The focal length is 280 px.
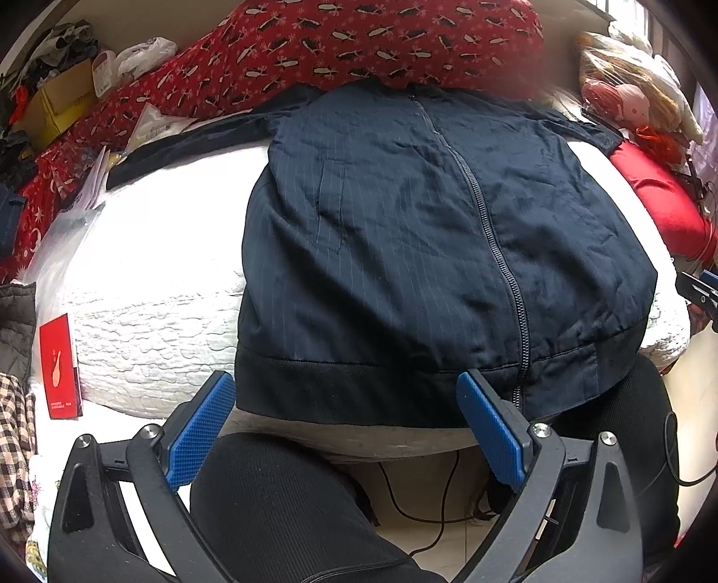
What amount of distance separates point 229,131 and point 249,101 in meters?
0.21

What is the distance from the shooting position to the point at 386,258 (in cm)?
20.2

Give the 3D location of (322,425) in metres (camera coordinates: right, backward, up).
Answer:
(-0.020, -0.190, -0.094)

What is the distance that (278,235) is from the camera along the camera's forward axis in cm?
21.3

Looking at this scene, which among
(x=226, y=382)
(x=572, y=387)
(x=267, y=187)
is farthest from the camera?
(x=267, y=187)

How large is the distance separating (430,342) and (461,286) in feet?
0.17

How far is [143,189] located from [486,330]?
0.52 m

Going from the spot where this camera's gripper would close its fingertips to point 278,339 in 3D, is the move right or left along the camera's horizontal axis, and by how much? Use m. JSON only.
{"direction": "left", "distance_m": 0.048}

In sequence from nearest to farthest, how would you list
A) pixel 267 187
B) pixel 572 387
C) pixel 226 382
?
1. pixel 226 382
2. pixel 572 387
3. pixel 267 187

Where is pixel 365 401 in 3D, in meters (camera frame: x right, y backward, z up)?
(0.010, -0.176, -0.069)

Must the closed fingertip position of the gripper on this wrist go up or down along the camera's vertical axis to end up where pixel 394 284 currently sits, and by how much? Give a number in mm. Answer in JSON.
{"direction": "up", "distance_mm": 45}

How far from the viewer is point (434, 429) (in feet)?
0.60

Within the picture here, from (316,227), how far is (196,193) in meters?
0.21

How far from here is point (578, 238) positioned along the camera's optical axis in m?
0.20

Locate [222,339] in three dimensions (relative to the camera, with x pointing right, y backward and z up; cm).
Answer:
(-10.6, -21.2, -3.4)

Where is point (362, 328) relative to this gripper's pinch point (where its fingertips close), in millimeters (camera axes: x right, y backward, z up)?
(8, -51, 15)

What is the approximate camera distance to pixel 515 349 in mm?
177

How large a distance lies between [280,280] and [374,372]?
3.64 inches

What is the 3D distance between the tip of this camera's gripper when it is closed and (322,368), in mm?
51

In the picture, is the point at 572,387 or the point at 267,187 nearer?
the point at 572,387

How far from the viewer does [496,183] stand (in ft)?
0.80

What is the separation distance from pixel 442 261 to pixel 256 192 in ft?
0.60

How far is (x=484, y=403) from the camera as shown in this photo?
0.277ft

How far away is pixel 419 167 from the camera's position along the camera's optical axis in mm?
262

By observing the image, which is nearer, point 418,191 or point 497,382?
point 497,382

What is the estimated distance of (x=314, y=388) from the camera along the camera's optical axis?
0.18m

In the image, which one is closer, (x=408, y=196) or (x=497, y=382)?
(x=497, y=382)
